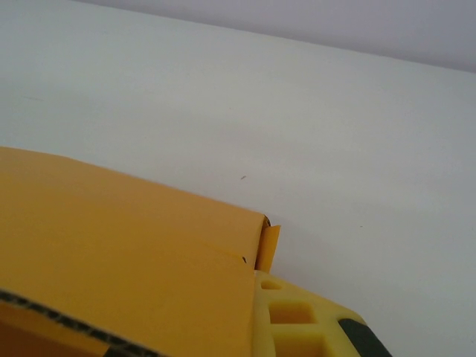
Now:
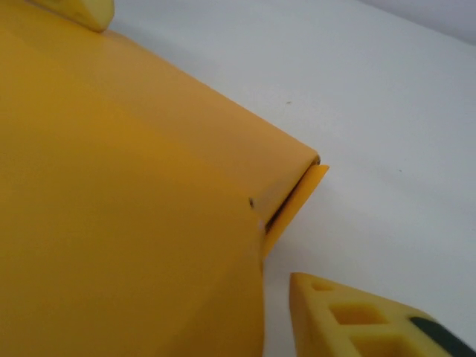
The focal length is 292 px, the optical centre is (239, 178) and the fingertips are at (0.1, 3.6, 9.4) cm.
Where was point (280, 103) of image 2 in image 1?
[235, 179]
